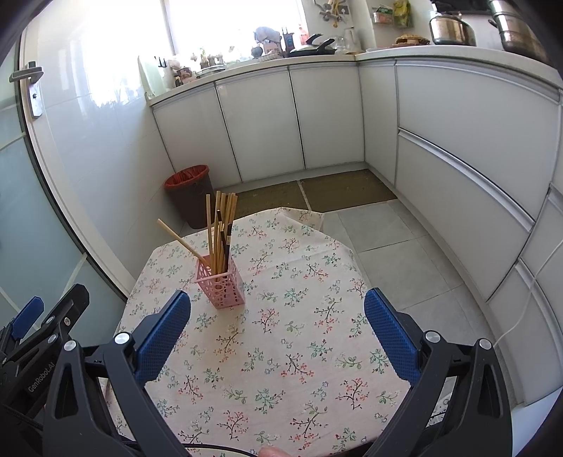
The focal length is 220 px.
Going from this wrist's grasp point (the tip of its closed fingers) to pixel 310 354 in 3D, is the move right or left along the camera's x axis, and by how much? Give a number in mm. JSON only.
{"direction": "right", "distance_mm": 56}

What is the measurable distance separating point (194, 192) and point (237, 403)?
38.48 inches

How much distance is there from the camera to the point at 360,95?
1.012 metres

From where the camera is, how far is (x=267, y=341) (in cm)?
36.9

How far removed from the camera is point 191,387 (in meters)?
0.305

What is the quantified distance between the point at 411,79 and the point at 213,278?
93.6cm

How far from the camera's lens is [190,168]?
1.172 meters

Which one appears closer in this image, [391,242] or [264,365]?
[264,365]

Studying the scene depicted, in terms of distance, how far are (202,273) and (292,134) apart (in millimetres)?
1010

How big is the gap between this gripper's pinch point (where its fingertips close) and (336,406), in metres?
0.281

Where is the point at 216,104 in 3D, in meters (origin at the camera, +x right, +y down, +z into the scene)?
(-0.338, -0.700, 1.006)

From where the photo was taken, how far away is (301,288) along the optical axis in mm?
450

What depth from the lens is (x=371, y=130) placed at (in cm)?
106.4

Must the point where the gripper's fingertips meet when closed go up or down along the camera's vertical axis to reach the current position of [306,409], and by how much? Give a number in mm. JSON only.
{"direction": "down", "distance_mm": 243}

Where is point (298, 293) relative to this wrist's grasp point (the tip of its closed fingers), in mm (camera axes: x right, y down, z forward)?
(43, 91, 314)

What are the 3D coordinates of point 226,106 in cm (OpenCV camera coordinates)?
(-28.2, -69.0, 102.1)

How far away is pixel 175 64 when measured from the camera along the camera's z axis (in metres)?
1.159

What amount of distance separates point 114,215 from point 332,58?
4.235 feet

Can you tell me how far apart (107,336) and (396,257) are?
1.023m

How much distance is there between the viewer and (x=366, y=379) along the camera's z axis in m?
0.272

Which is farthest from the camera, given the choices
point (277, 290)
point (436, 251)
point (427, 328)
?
point (436, 251)

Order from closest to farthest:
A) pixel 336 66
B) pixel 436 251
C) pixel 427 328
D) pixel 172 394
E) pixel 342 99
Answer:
pixel 172 394
pixel 427 328
pixel 436 251
pixel 336 66
pixel 342 99

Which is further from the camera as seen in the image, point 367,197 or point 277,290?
point 367,197

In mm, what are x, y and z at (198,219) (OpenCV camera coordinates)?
(-440, -73, 1155)

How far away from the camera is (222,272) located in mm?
431

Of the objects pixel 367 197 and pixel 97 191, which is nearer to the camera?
pixel 97 191

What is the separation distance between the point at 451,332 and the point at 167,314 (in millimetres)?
776
